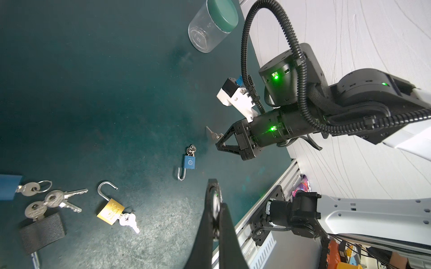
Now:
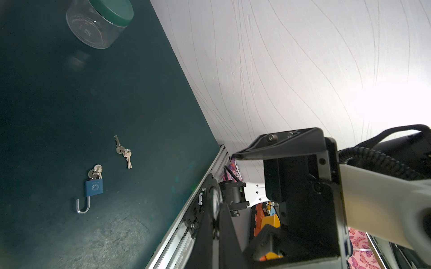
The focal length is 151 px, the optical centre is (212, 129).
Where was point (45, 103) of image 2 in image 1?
[169, 90]
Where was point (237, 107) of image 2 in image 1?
hidden
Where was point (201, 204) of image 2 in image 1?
[267, 213]
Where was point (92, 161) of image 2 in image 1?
[190, 141]
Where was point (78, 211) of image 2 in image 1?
[178, 177]
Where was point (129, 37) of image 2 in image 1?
[224, 44]
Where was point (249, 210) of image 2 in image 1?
[318, 244]
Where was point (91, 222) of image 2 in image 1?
[184, 190]
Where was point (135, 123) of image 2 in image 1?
[221, 117]
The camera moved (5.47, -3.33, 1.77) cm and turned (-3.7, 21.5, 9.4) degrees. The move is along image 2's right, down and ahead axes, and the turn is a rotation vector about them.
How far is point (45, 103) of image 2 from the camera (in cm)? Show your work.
Match in image 1: (169, 90)
Lens distortion: small
Without the rotation = (169, 90) rotated by (3.7, -21.5, -9.4) degrees = (86, 84)
Shift in x = 86 − 45 = 41 px
Pixels from centre = 86 − 212 = -126 px
Depth = (focal length × move right − pixels from centre × move ahead) ÷ shift = (151 × 5.47 − (-126) × 1.77) ÷ 41 = (825.97 − (-223.02)) ÷ 41 = 1048.99 ÷ 41 = 25.6 cm
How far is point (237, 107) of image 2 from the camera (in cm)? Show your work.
Match in image 1: hidden, so can't triangulate
Depth by eye ≈ 67.3 cm
